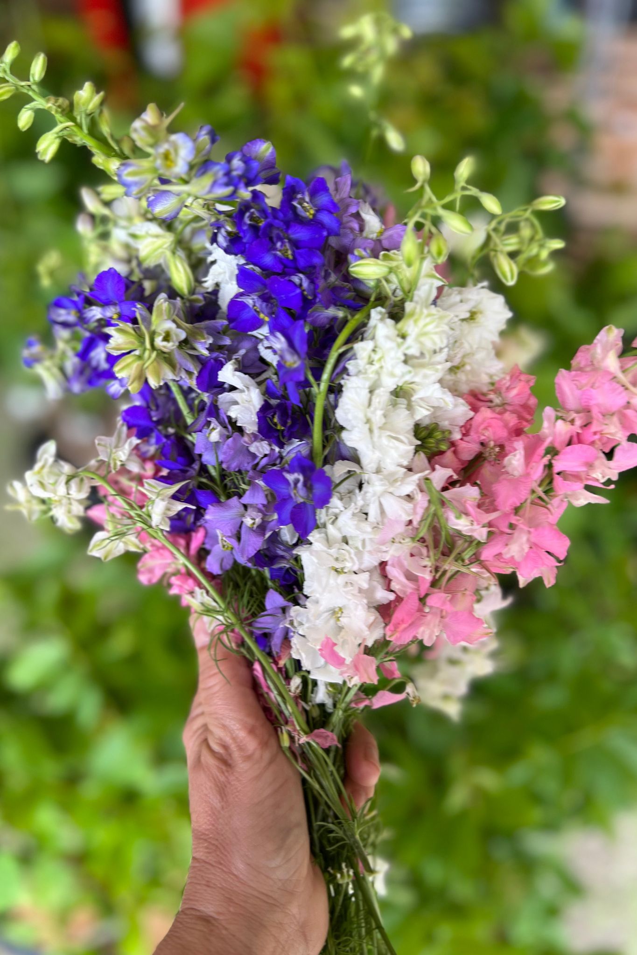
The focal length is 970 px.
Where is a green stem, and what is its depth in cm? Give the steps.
Pixel: (327, 379)
Endpoints: (314, 463), (372, 301)
Apparent span = sqrt((372 - 314)**2 + (463 - 301)**2) = 172 px
True span ~ 7.3 cm
Distance = focal length * true span / apparent span = 970 * 7.3 / 172 = 41.2 cm
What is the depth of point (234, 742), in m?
0.509
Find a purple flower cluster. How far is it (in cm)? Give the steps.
Pixel: (231, 346)
Endpoints: (208, 128), (265, 644)
Apparent span = sqrt((265 - 208)**2 + (644 - 128)**2) = 519 px
True span ~ 23.5 cm
Distance = focal length * true span / apparent span = 970 * 23.5 / 519 = 43.9 cm
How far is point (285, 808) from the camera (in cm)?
50.2
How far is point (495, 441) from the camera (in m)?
0.445
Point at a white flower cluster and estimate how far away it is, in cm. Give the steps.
Pixel: (387, 460)
Endpoints: (312, 675), (450, 291)
Apparent span = sqrt((450 - 312)**2 + (675 - 291)**2) = 408 px
True span ~ 18.0 cm
Distance = focal length * true span / apparent span = 970 * 18.0 / 408 = 42.8 cm
